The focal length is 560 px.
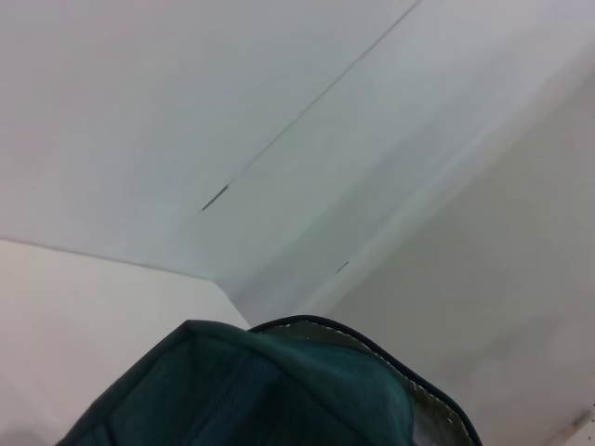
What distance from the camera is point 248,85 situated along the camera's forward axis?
543mm

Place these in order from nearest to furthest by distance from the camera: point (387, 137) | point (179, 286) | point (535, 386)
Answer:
point (179, 286)
point (387, 137)
point (535, 386)

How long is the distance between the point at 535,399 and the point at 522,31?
1.035 m

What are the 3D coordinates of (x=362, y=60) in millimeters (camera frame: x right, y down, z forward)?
(80, -187, 645)

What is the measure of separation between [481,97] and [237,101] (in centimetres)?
62.6

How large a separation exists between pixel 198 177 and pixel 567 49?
2.924ft

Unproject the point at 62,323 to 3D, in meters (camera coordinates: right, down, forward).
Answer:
(-0.192, 0.082, 0.479)

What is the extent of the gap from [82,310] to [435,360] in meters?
1.251

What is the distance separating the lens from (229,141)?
60.1 centimetres

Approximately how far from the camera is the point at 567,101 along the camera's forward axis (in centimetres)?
156.3

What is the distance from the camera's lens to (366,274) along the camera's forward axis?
1.614 meters

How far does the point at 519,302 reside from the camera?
5.094 feet

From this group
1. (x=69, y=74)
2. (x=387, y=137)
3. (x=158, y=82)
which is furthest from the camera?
(x=387, y=137)

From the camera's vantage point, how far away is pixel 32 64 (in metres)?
0.375

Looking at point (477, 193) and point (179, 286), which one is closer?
point (179, 286)

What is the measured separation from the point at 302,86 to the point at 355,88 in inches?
4.21

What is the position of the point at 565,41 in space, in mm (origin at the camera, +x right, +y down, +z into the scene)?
(524, -354, 1095)

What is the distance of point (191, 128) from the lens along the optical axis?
540 mm

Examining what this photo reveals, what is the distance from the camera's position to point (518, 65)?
1022 millimetres

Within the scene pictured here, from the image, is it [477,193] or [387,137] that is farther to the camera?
[477,193]

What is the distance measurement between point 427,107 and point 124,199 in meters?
0.525

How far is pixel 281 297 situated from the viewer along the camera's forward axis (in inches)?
48.18

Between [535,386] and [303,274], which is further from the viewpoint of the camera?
[535,386]
